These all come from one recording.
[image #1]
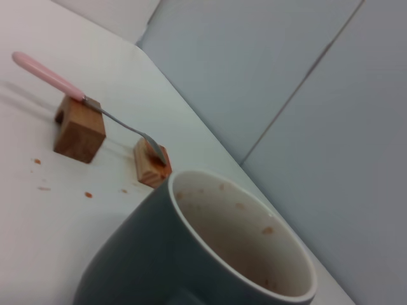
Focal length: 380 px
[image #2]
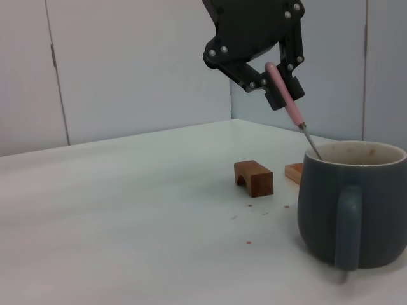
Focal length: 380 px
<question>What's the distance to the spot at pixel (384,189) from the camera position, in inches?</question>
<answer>11.3 in</answer>
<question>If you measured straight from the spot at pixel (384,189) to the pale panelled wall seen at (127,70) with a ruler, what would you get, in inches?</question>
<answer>27.0 in</answer>
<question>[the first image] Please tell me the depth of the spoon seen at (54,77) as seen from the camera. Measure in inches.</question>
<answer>12.0 in</answer>
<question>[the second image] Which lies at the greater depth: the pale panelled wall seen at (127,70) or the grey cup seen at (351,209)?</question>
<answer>the pale panelled wall</answer>
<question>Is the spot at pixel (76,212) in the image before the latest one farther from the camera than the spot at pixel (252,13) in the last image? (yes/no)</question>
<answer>no</answer>
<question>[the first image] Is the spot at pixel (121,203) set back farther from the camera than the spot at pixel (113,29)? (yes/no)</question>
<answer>no</answer>
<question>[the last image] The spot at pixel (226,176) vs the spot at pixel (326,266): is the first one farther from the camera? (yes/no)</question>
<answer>yes</answer>
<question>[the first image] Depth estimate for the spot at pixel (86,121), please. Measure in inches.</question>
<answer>11.7 in</answer>
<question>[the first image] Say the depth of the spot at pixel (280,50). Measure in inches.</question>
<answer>21.4 in</answer>
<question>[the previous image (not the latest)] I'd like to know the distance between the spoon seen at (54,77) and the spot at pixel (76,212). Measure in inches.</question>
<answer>4.5 in</answer>
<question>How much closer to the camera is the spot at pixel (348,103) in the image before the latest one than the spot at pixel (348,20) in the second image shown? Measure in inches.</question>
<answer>7.5 in</answer>
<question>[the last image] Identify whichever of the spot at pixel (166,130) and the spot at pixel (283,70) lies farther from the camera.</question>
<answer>the spot at pixel (166,130)</answer>
